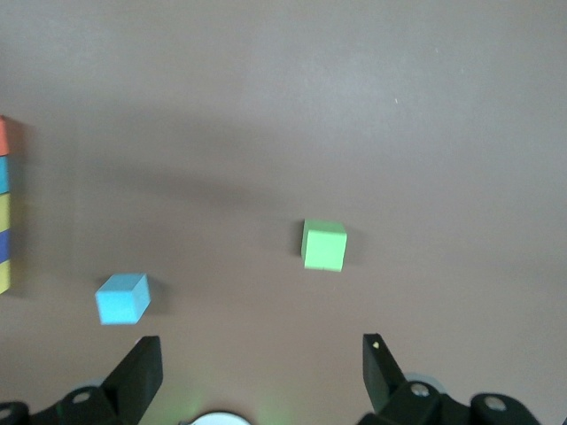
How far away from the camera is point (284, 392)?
67.6 centimetres

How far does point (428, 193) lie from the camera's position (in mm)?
552

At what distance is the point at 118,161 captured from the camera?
1.779 feet

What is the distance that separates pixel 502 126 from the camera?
0.519 metres

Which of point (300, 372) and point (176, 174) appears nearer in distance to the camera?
point (176, 174)

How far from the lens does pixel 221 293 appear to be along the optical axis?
0.611 m

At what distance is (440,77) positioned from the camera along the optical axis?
0.500 meters

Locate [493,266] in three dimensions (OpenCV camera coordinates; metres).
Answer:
(0.360, 0.091, 0.590)

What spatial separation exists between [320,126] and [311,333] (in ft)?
1.221

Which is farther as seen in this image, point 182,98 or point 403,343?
point 403,343

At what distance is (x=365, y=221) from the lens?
1.862ft

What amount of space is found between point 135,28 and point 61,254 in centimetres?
39.4

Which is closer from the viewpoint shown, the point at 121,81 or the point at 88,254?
the point at 121,81

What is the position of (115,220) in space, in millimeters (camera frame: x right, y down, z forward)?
(-285, 10, 572)

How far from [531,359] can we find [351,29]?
0.679 metres

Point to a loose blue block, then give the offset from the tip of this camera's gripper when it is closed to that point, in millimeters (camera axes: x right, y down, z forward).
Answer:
(122, 297), offset (-250, 75, 381)

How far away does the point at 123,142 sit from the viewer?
20.98 inches

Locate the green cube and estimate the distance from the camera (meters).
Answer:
(322, 244), 0.520 meters
